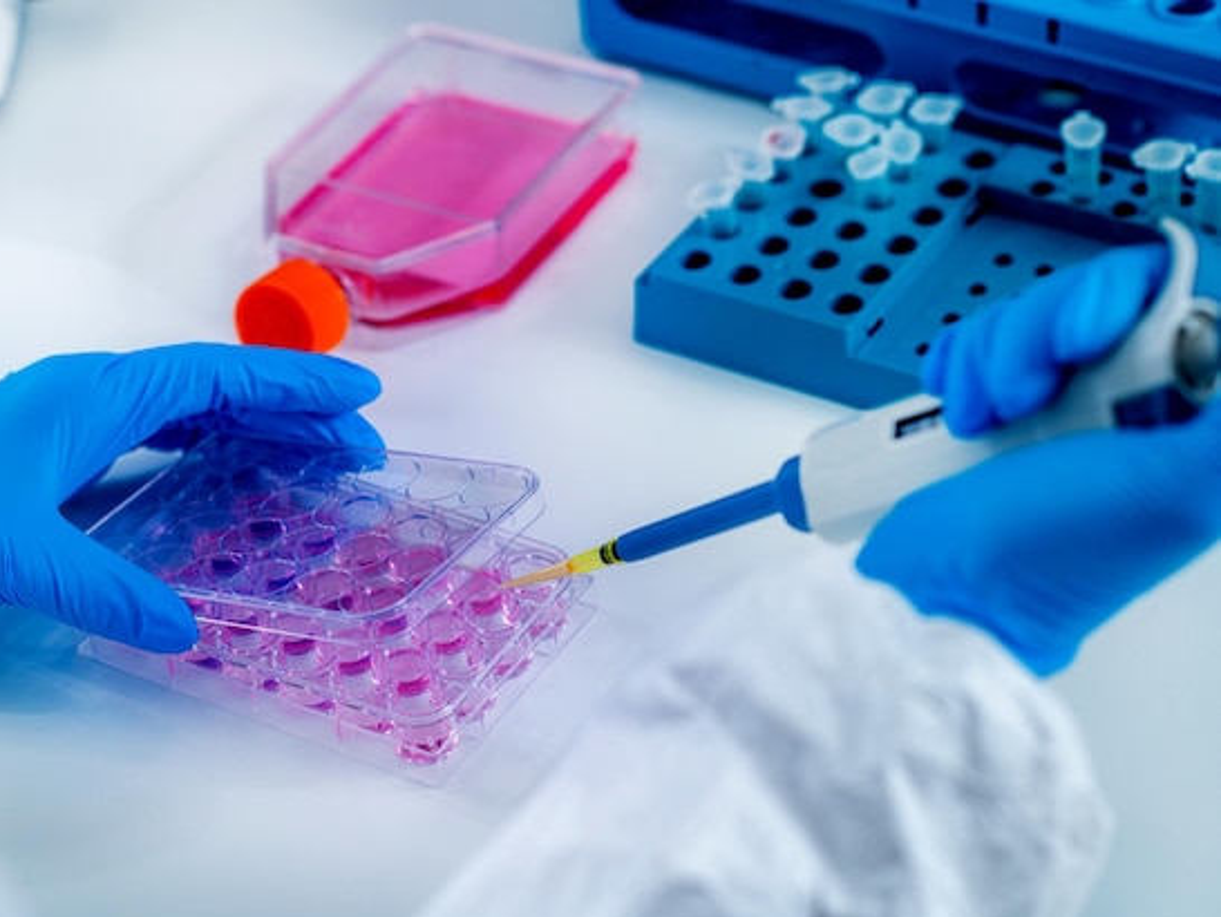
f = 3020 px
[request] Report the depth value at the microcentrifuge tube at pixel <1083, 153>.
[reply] 37.9 in
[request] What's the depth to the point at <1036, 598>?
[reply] 27.2 in
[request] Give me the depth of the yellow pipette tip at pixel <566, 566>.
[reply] 33.2 in
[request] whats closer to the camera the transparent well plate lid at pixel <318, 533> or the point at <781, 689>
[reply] the point at <781, 689>
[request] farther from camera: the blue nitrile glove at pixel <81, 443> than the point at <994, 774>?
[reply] yes
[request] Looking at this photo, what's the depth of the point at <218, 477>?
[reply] 35.6 in
